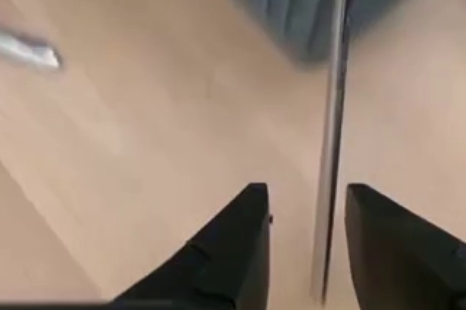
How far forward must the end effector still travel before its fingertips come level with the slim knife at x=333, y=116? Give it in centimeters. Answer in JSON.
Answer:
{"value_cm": 10.5}
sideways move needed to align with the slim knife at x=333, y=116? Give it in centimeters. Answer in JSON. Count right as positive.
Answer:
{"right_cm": 2.1}
